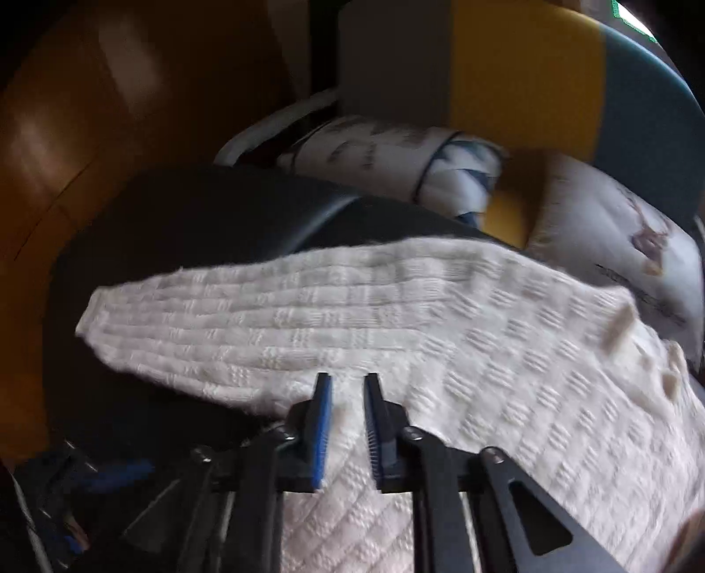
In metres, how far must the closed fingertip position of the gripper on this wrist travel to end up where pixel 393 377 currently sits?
0.031

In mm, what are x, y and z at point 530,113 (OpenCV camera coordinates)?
(420, -444, 390)

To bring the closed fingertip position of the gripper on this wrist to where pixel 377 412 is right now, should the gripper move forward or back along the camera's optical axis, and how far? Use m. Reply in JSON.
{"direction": "back", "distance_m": 0.036}

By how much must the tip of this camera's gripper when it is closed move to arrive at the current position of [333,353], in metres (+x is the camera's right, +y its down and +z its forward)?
(-0.009, -0.009, 0.032)

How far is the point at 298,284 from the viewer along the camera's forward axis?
0.194m

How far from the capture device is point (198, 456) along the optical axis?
65mm

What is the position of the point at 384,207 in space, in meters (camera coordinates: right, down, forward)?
(0.038, -0.102, 0.261)

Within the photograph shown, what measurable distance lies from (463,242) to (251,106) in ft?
4.107

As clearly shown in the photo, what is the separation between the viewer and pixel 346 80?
61.2cm

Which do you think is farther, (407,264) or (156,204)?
(156,204)

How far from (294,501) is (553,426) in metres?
0.156

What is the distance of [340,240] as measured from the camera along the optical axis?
0.245 metres

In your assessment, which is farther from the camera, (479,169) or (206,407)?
(479,169)

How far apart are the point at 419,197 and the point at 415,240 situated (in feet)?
1.018

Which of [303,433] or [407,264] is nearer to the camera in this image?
[303,433]

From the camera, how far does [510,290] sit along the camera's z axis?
159 millimetres

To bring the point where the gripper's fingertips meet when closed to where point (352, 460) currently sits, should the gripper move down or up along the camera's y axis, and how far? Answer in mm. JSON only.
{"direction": "down", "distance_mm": 46}

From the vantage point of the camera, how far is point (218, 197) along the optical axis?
0.339 meters

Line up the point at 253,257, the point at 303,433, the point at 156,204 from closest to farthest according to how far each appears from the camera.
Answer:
the point at 303,433
the point at 253,257
the point at 156,204

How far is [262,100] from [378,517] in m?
1.419

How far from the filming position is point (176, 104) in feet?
2.178

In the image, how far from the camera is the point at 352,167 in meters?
0.502

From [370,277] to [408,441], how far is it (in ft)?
0.415

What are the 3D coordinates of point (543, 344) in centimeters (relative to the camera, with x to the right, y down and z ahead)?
(12.6, 2.3, 13.9)

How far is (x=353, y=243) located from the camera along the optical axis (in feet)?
0.788

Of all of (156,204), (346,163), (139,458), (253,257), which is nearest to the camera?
(139,458)

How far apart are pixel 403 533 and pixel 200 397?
0.155 meters
